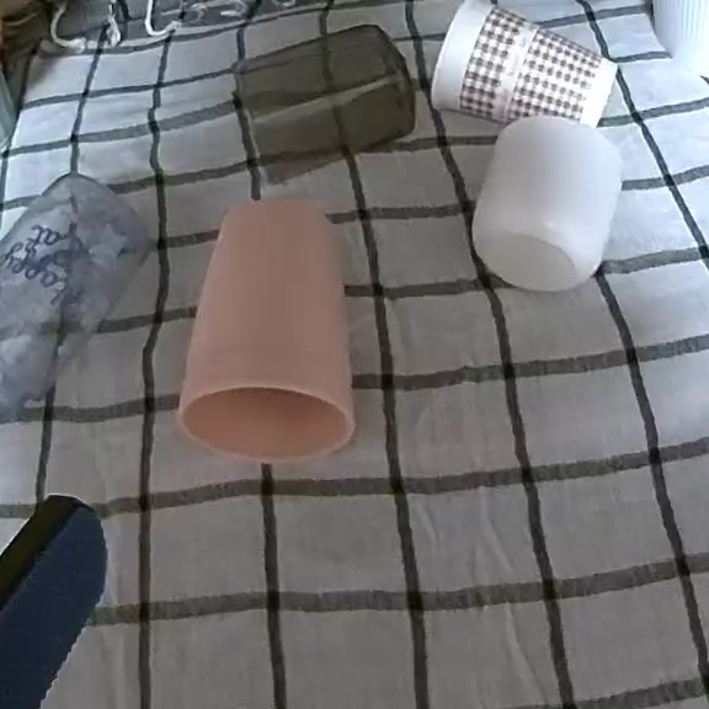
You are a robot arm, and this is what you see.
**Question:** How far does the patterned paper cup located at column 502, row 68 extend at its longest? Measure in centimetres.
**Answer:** 9.5

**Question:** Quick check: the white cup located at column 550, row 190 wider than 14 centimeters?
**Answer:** Nope

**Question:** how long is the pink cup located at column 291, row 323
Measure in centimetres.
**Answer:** 12.0

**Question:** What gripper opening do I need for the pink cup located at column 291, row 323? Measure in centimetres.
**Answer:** 6.6

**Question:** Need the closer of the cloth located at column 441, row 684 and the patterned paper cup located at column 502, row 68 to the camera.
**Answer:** cloth

